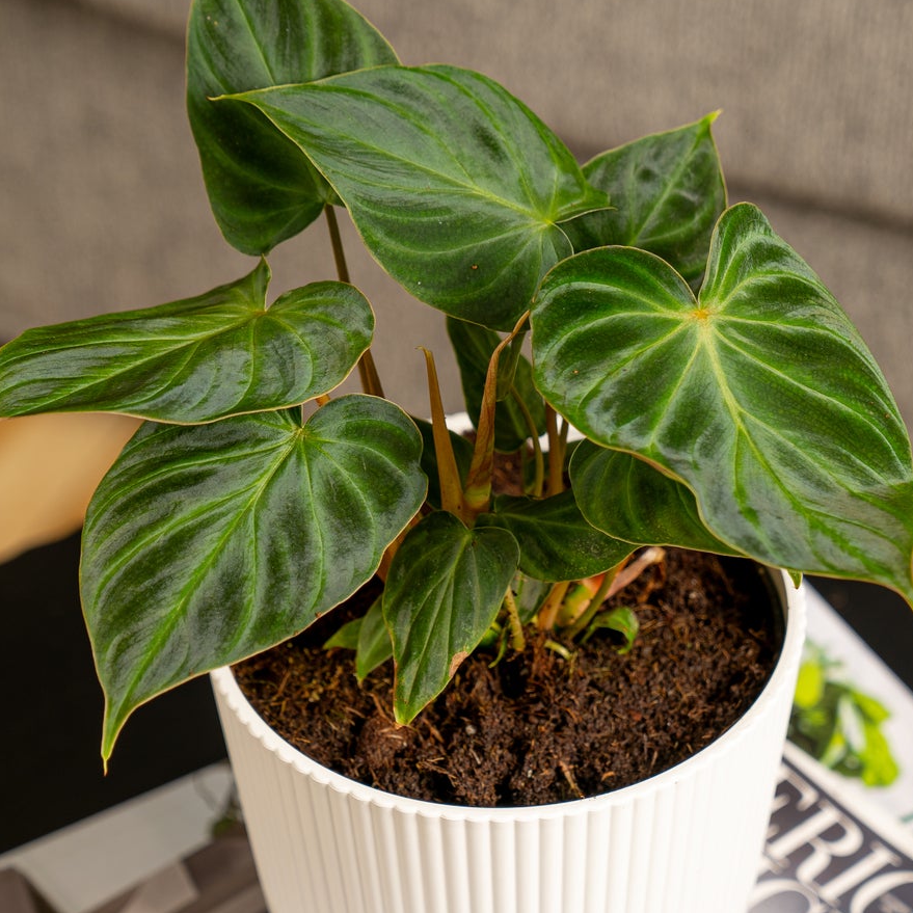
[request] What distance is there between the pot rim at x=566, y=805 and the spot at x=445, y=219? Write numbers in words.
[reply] Six inches.
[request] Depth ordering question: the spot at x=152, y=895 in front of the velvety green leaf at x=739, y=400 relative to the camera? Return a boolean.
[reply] False
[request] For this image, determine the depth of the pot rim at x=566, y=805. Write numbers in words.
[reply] Twenty-four inches.
